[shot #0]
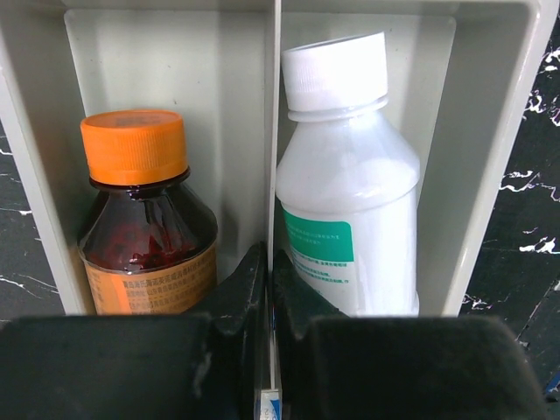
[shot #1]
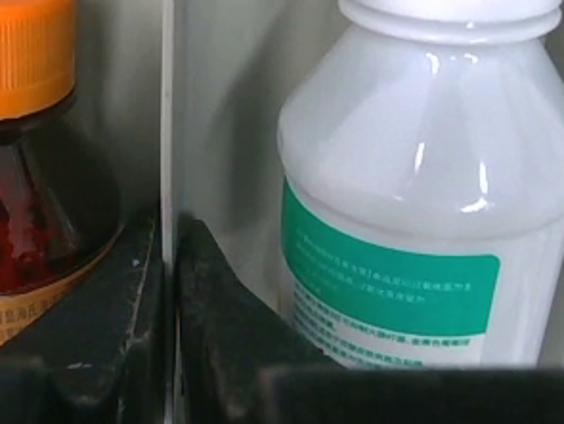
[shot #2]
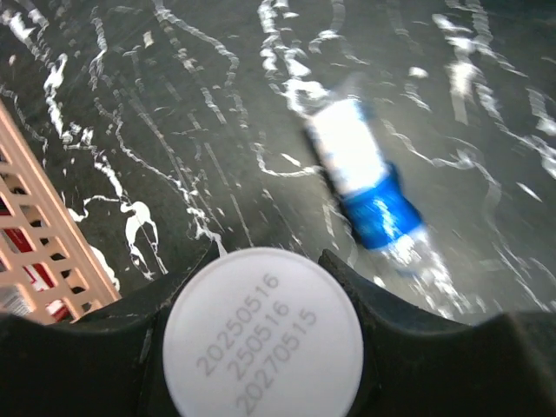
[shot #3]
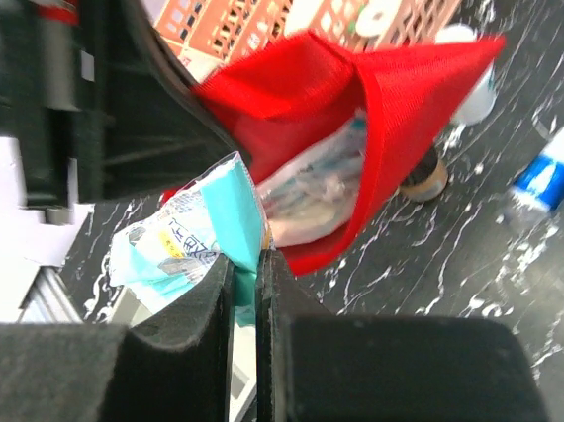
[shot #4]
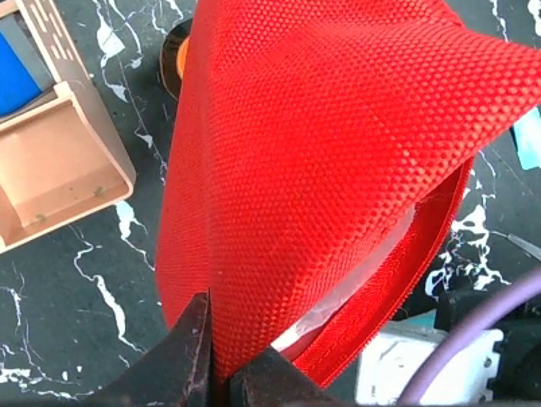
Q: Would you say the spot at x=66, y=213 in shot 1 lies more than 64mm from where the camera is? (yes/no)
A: Yes.
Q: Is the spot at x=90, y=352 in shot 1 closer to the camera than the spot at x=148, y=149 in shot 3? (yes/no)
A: Yes.
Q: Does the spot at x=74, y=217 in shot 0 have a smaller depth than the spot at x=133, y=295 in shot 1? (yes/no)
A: No.
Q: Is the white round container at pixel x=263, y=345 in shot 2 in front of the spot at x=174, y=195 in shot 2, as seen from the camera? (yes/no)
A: Yes.
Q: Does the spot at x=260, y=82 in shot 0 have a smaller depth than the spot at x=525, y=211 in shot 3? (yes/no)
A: Yes.
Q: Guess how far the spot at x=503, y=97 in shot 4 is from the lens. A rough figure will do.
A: ~79mm.
